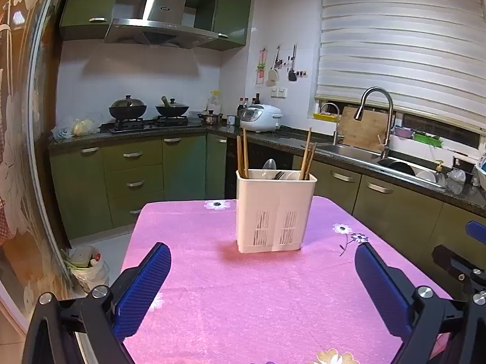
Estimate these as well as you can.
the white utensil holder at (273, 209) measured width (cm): 14
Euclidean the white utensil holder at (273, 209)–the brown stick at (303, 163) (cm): 11
